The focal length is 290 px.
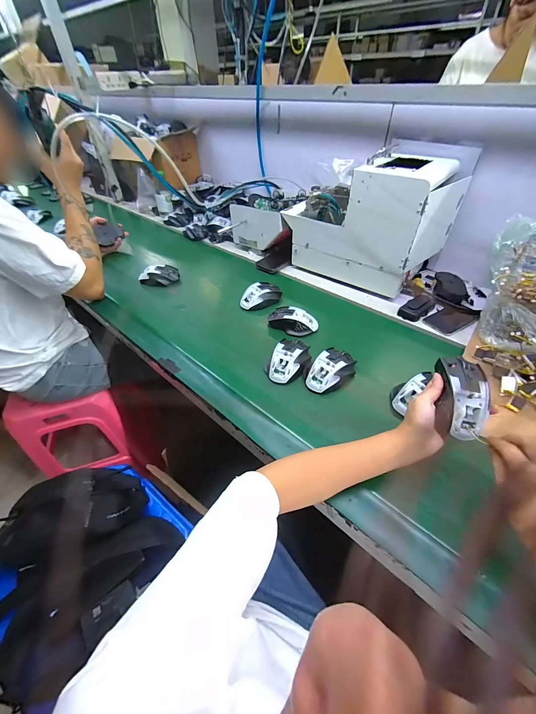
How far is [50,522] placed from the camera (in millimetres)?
527

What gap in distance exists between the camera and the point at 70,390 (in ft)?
2.844

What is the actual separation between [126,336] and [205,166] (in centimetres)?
102.5

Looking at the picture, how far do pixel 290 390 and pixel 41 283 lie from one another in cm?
62.6

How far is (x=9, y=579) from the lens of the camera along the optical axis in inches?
19.39

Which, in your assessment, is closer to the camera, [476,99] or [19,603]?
[19,603]

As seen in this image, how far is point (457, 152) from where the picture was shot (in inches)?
27.34

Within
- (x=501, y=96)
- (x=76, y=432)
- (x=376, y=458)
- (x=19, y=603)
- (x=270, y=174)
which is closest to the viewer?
(x=376, y=458)

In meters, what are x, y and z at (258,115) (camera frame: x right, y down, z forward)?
(-0.033, -0.823, 0.982)

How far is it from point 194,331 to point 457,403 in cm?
53.7

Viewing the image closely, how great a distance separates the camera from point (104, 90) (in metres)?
1.189

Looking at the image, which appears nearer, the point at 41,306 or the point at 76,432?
the point at 41,306

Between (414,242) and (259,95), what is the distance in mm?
749

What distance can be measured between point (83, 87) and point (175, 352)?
1310mm

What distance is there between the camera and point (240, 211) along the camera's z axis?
903 millimetres

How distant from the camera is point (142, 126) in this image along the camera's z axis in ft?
3.872

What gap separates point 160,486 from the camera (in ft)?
2.316

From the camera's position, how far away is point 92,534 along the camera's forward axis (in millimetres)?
512

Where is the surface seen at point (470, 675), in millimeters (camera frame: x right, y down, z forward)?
(215, 338, 306)

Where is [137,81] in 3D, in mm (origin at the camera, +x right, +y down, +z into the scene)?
(-565, -1194, 1248)

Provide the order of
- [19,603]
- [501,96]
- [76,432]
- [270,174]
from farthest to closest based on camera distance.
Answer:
1. [76,432]
2. [270,174]
3. [501,96]
4. [19,603]

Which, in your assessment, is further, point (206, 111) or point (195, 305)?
point (206, 111)

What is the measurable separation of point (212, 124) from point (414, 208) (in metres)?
0.963
